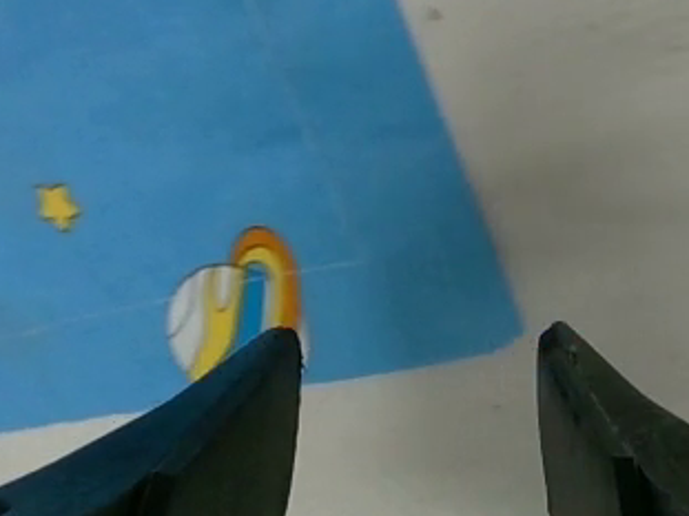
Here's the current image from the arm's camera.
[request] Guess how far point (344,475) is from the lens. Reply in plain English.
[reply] Point (344,475) lies at roughly 0.220 meters from the camera.
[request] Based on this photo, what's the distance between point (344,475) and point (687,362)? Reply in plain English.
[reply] The distance from point (344,475) to point (687,362) is 0.091 meters.
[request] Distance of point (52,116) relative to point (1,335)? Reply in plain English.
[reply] The actual distance between point (1,335) and point (52,116) is close to 0.070 meters.
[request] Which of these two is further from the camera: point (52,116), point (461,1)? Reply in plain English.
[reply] Between point (52,116) and point (461,1), the more distant from the lens is point (52,116).
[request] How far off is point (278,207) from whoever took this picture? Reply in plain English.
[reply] Along the camera's viewing axis, point (278,207) is 0.189 meters out.
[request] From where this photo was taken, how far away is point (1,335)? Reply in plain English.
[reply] Looking through the camera, point (1,335) is about 0.241 meters away.
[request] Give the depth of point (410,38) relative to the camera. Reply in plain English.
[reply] Point (410,38) appears at a camera distance of 0.161 meters.
